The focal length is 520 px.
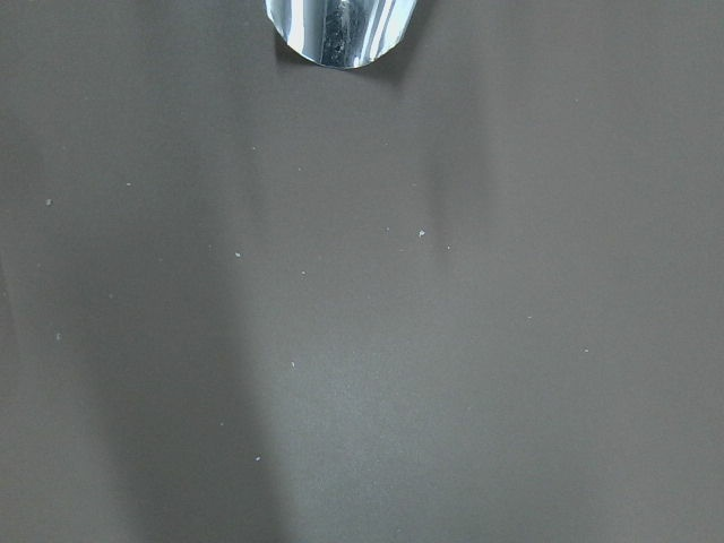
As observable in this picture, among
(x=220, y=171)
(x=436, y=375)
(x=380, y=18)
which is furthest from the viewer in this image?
(x=436, y=375)

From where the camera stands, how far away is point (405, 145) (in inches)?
11.36

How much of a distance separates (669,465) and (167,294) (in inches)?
12.57

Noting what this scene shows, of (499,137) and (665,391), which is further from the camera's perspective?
(665,391)

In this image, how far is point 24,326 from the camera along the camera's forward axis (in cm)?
28.7

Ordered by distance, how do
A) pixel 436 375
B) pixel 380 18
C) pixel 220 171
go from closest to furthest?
1. pixel 380 18
2. pixel 220 171
3. pixel 436 375

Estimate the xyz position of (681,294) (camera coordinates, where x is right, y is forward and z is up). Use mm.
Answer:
(189, 310, -15)

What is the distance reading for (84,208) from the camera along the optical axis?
281 mm

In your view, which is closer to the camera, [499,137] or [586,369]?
[499,137]

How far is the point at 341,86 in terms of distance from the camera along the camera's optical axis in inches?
11.11

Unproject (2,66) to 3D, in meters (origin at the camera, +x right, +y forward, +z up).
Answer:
(-0.187, 0.270, 0.106)

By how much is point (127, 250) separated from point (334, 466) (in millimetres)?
171

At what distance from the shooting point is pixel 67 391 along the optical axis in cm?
29.3

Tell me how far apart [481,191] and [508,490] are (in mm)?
182

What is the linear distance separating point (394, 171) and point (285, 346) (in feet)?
0.382

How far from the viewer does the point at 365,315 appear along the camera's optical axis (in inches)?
11.78

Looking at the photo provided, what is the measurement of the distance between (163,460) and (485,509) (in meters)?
0.195

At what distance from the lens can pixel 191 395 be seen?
0.299 m

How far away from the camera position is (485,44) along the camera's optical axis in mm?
284

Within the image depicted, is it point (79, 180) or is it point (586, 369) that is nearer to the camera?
point (79, 180)

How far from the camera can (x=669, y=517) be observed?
0.329 meters

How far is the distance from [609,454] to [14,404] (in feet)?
1.148

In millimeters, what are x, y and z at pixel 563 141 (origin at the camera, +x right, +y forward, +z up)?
(113, 294, 72)
